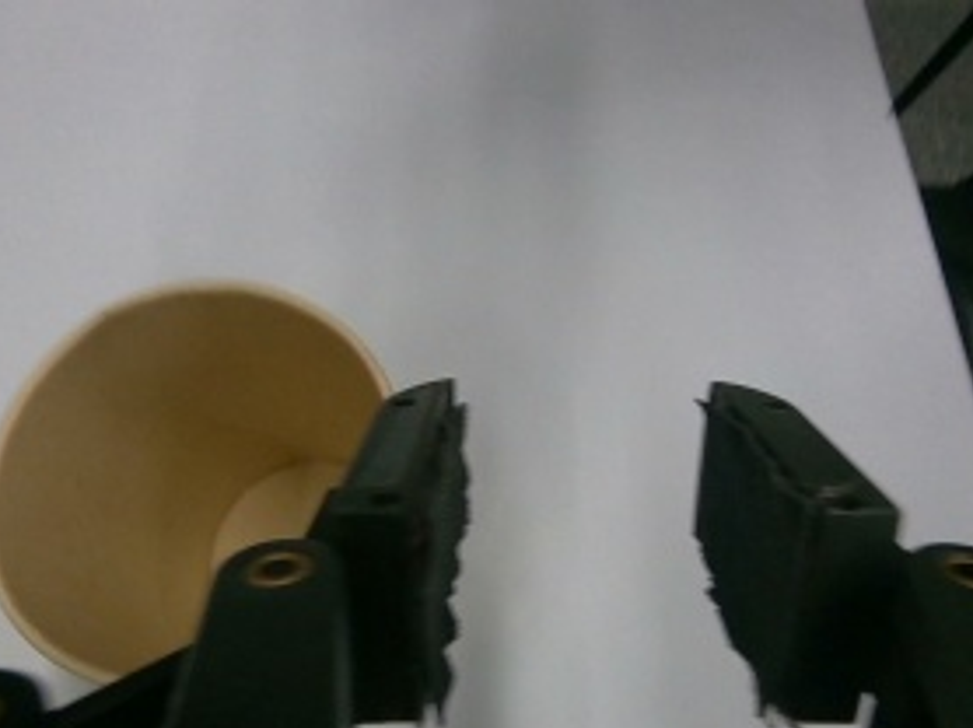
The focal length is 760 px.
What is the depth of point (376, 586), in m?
0.077
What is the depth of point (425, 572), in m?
0.079
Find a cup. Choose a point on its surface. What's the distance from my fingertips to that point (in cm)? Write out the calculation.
Where the fingertips would meet: at (576, 470), depth: about 11.4 cm
Cup: at (145, 456), depth: about 16.8 cm
Forward = object depth - fingertip depth = 16.8 - 11.4 = 5.4 cm
Right of the fingertips: about -9.1 cm
Down from the fingertips: about 0.1 cm
Distance = sqrt(forward^2 + right^2 + down^2) = sqrt(5.4^2 + (-9.1)^2 + 0.1^2) = 10.6 cm
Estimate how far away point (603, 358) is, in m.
0.226
